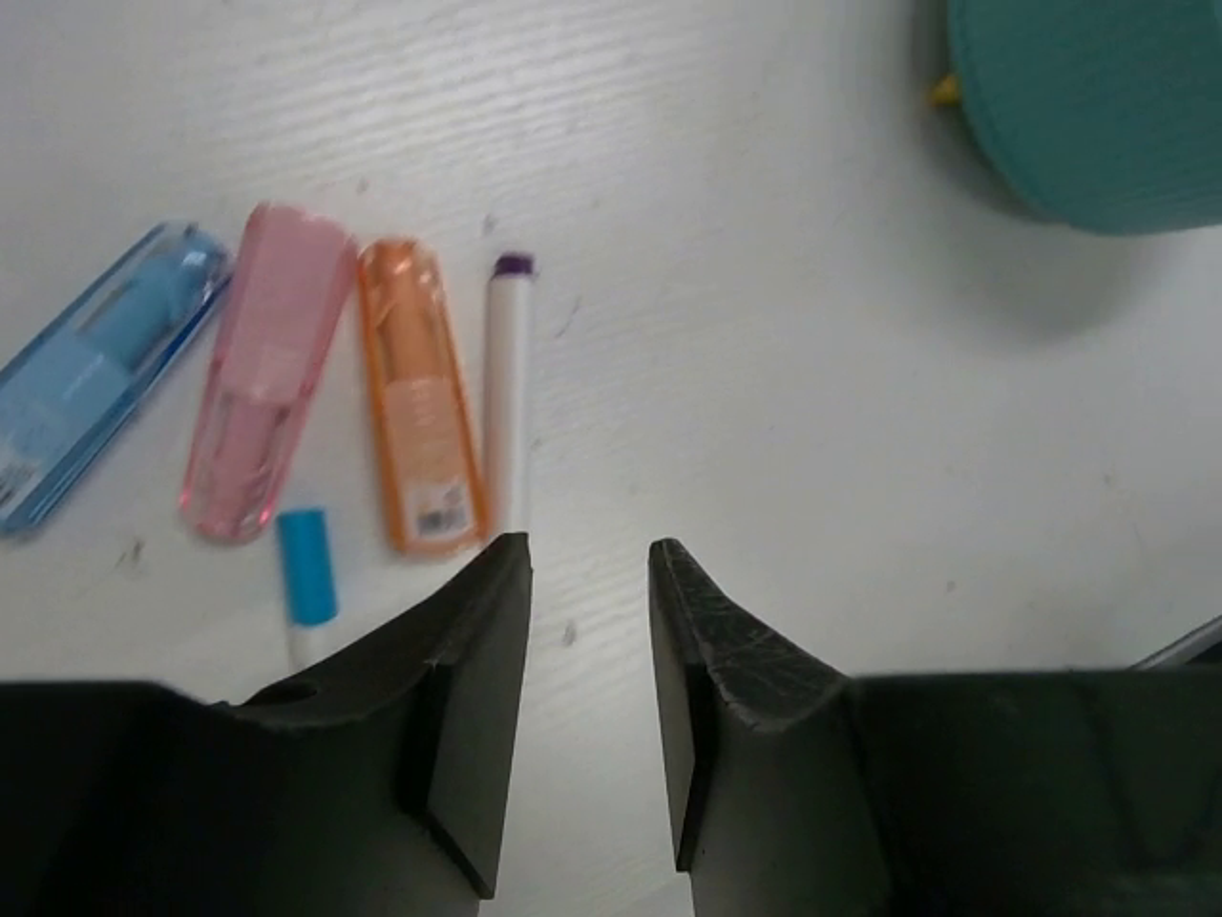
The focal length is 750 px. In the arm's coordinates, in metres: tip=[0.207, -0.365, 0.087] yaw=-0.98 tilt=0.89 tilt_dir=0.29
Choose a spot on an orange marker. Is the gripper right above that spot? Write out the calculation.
Orange marker: pixel (422, 428)
Going straight down, the gripper lands at: (510, 513)
Error right in the picture ~ -0.026 m
Error up in the picture ~ 0.024 m
Picture right, in the arm's axes = (cos(yaw), sin(yaw)) = (cos(-0.98), sin(-0.98)) = (0.557, -0.830)
Picture up, in the arm's axes = (-sin(yaw), cos(yaw)) = (0.830, 0.557)
Move = error right * picture right + error up * picture up = -0.026 * (0.557, -0.830) + 0.024 * (0.830, 0.557) = (0.005, 0.035) m
New position = tip + move = (0.207, -0.365) + (0.005, 0.035) = (0.212, -0.330) m
Distance to move = sqrt(0.005**2 + 0.035**2) = 0.035 m
Lined up (within 0.02 m)? 0.035 >= 0.02, so no
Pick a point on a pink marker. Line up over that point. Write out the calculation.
Pink marker: pixel (294, 272)
Going straight down, the gripper lands at: (510, 513)
Error right in the picture ~ -0.057 m
Error up in the picture ~ 0.065 m
Picture right, in the arm's axes = (cos(yaw), sin(yaw)) = (cos(-0.98), sin(-0.98)) = (0.557, -0.830)
Picture up, in the arm's axes = (-sin(yaw), cos(yaw)) = (0.830, 0.557)
Move = error right * picture right + error up * picture up = -0.057 * (0.557, -0.830) + 0.065 * (0.830, 0.557) = (0.022, 0.084) m
New position = tip + move = (0.207, -0.365) + (0.022, 0.084) = (0.229, -0.281) m
Distance to move = sqrt(0.022**2 + 0.084**2) = 0.087 m
Already lined up (within 0.02 m)? 0.087 >= 0.02, so no
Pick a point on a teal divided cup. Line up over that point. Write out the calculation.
Teal divided cup: pixel (1093, 96)
Going straight down, the gripper lands at: (510, 513)
Error right in the picture ~ 0.152 m
Error up in the picture ~ 0.116 m
Picture right, in the arm's axes = (cos(yaw), sin(yaw)) = (cos(-0.98), sin(-0.98)) = (0.557, -0.830)
Picture up, in the arm's axes = (-sin(yaw), cos(yaw)) = (0.830, 0.557)
Move = error right * picture right + error up * picture up = 0.152 * (0.557, -0.830) + 0.116 * (0.830, 0.557) = (0.181, -0.062) m
New position = tip + move = (0.207, -0.365) + (0.181, -0.062) = (0.388, -0.427) m
Distance to move = sqrt(0.181**2 + (-0.062)**2) = 0.191 m
Already lined up (within 0.02 m)? 0.191 >= 0.02, so no
